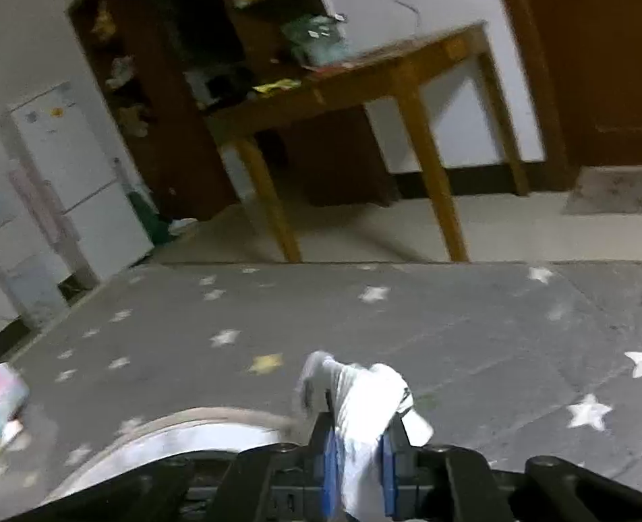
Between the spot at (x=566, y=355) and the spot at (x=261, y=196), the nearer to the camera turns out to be the spot at (x=566, y=355).
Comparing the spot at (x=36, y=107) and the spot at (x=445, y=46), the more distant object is the spot at (x=36, y=107).
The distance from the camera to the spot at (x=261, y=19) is 253 cm.
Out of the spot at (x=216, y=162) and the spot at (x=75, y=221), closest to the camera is the spot at (x=75, y=221).
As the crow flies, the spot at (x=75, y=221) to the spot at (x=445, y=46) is 256 cm.
